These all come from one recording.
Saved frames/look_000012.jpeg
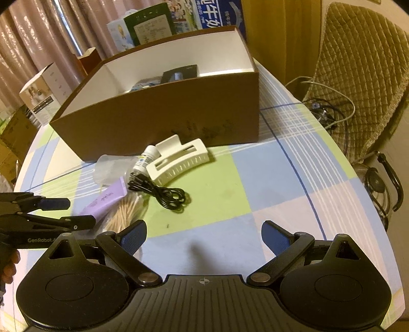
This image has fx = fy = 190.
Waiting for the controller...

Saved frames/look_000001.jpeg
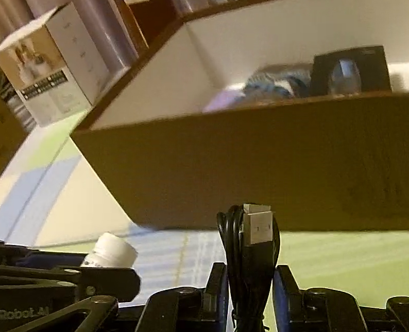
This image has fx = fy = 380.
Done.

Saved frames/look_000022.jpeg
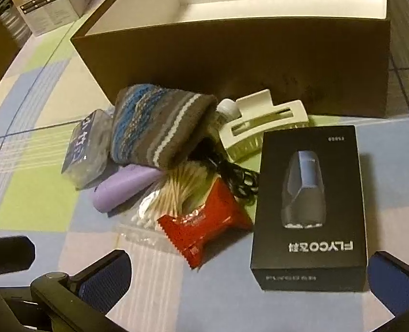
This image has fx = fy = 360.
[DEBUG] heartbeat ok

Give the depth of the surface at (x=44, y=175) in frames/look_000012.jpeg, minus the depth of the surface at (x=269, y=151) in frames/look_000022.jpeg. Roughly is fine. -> 7cm.
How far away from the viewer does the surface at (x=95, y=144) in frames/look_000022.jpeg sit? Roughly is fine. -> Roughly 39cm.
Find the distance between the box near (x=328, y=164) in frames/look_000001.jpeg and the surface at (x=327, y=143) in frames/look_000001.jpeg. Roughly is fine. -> Roughly 2cm.
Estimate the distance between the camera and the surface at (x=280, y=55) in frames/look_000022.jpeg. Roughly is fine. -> Roughly 31cm.
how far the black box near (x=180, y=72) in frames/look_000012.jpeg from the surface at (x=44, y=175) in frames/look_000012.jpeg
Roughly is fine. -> Roughly 42cm.
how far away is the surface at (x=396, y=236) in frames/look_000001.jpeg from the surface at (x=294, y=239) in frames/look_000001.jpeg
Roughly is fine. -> Roughly 8cm.
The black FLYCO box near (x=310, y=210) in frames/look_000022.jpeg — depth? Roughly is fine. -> Roughly 25cm.
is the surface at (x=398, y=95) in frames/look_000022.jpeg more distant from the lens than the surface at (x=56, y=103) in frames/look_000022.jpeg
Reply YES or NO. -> NO.
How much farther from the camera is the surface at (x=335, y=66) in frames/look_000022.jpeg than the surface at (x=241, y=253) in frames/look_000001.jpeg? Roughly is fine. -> 16cm.
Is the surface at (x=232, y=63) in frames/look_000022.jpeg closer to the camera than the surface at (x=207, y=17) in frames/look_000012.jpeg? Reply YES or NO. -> YES.
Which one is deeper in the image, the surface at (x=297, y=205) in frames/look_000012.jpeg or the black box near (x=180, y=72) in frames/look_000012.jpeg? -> The black box near (x=180, y=72) in frames/look_000012.jpeg.
